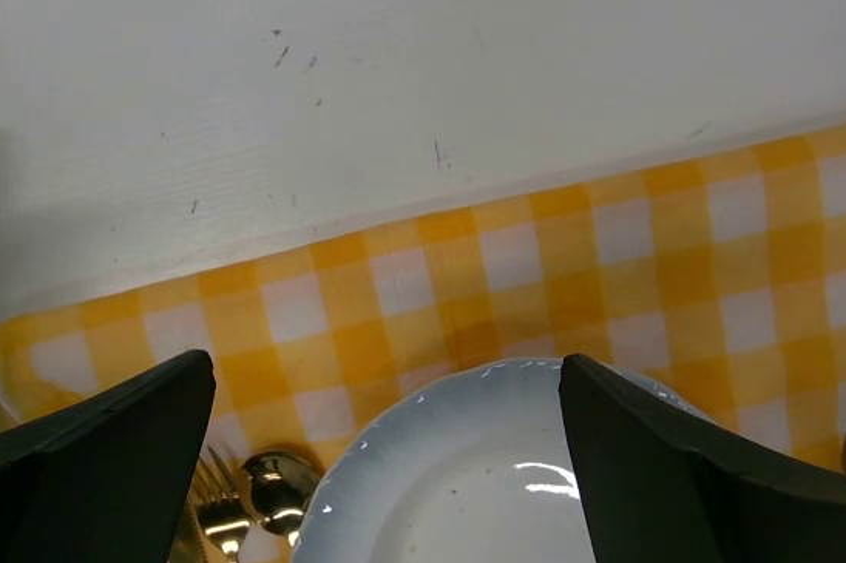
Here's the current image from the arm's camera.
Which of these is nearer to the robot's fingertips: the plate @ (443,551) or the yellow checked cloth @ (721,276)?
[A] the yellow checked cloth
[B] the plate
B

Find: distance between gripper tips and the fork @ (224,520).
[A] 25.7 centimeters
[B] 17.1 centimeters
B

